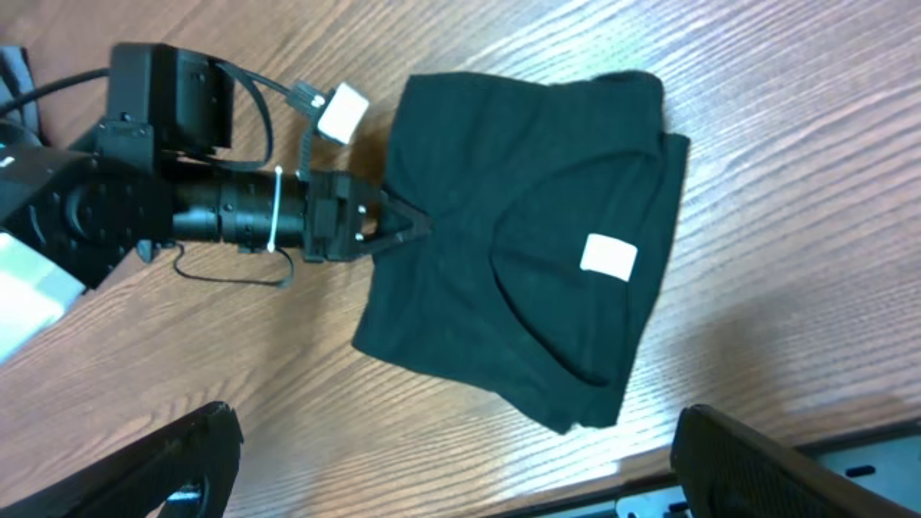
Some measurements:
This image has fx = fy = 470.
- Could you tell me how far to the left or right the small white tag at (609, 256) is from the fingers? Reply in plain English.
- Probably 112 millimetres to the right.
- What's the distance from the claw tips to the fabric at (536, 166)? Reply in plain English.
- approx 285 millimetres
- How far is it, along the gripper's heading, from the fingertips to the small white tag at (609, 256)? Reply in plain English.
- Around 245 millimetres to go.
